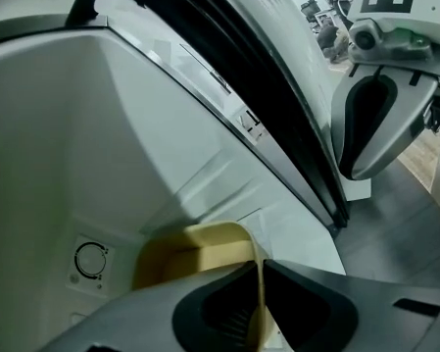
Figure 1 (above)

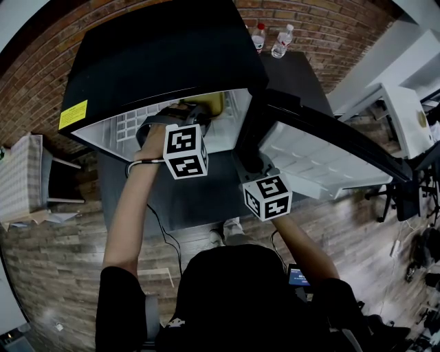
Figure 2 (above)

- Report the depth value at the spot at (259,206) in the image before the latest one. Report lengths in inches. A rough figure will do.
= 6
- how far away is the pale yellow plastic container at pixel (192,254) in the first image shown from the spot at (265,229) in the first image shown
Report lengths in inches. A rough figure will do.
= 3
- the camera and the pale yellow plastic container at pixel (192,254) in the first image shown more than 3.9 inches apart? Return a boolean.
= true
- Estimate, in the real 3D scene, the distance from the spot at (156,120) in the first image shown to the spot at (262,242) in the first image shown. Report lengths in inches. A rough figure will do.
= 5
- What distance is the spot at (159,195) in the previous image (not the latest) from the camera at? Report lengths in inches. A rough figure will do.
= 6
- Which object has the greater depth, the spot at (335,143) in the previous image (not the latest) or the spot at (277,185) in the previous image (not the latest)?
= spot at (277,185) in the previous image (not the latest)
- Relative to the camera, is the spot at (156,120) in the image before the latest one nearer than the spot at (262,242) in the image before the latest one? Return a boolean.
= true
